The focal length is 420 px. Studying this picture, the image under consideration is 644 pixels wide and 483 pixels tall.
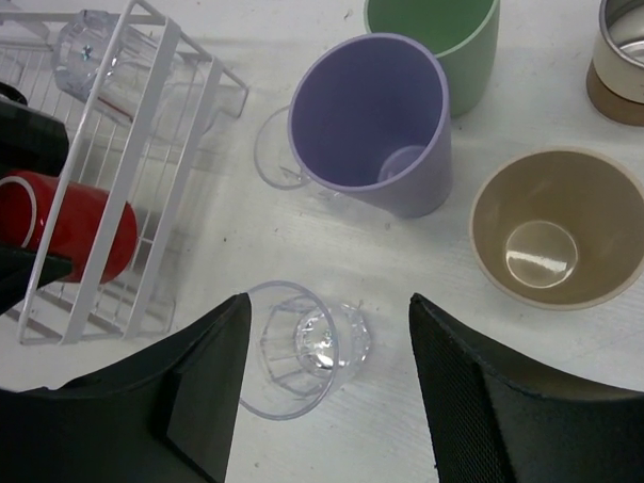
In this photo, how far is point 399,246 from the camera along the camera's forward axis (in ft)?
1.067

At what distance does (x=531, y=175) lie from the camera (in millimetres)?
218

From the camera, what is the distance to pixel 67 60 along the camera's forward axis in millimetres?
314

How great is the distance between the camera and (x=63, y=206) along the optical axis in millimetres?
311

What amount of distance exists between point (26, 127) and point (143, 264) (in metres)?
0.168

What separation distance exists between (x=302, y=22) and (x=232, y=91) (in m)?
0.093

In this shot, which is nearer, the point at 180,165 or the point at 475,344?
the point at 475,344

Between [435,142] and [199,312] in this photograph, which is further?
[199,312]

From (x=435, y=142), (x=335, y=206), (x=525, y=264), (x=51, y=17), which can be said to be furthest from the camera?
(x=51, y=17)

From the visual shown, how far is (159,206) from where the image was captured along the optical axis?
17.11 inches

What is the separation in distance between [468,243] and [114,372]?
26.8 cm

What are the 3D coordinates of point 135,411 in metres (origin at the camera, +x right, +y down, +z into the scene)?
(-0.029, 0.026, 0.065)

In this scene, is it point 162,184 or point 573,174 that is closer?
point 573,174

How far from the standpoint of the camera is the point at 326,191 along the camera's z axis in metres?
0.358

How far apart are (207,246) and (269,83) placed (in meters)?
0.167

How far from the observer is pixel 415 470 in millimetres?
294

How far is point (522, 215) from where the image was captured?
0.909ft

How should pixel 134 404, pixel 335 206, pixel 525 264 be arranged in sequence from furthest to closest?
pixel 335 206, pixel 525 264, pixel 134 404

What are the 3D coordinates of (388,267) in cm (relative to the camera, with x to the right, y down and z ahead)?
(5.2, 2.0, 32.6)

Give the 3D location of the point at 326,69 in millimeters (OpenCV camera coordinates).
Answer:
(3, -96, 235)

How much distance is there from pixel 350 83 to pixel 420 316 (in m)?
0.165

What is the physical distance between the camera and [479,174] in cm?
30.9

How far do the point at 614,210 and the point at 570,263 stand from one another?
0.252 feet
